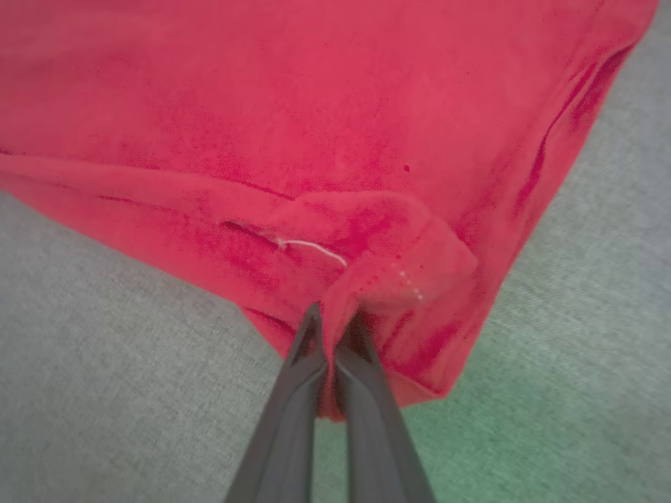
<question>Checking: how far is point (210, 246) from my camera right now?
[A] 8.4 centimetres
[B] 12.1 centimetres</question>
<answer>[B]</answer>
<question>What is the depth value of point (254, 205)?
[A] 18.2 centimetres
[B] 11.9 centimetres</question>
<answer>[B]</answer>
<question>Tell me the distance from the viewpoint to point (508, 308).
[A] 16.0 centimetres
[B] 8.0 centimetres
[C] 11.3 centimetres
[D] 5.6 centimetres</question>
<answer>[C]</answer>
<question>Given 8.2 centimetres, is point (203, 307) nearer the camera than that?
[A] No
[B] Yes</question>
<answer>[A]</answer>
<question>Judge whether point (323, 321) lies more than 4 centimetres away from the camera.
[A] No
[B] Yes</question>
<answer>[B]</answer>
